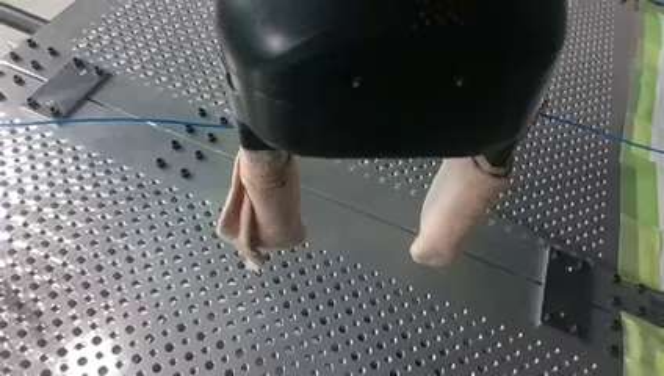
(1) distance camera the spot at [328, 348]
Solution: around 45.4 centimeters
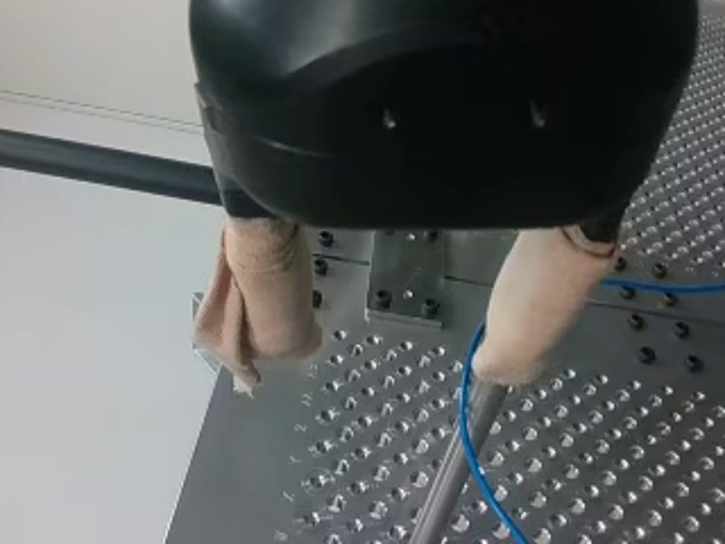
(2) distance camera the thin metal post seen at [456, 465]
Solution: around 25.3 centimeters
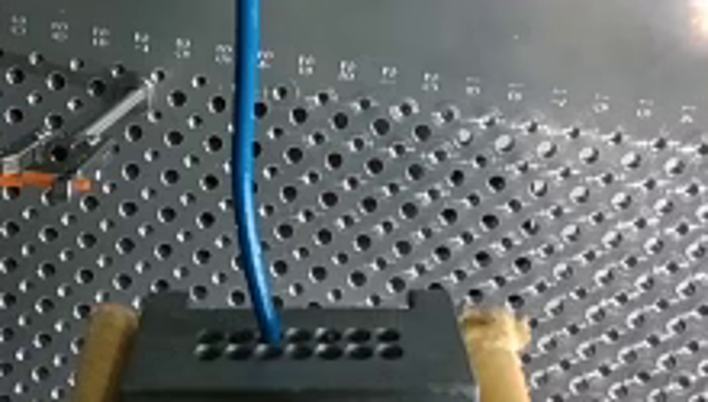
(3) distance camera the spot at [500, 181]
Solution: around 48.2 centimeters
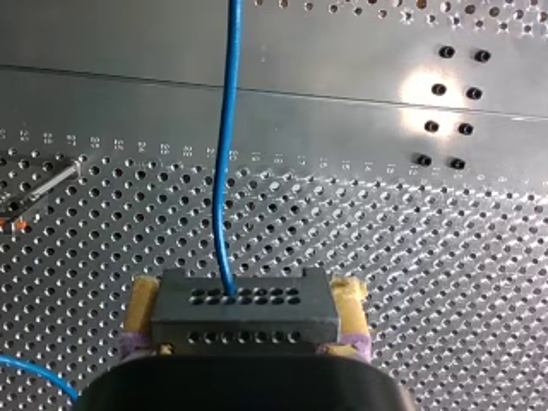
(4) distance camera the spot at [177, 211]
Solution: around 46.1 centimeters
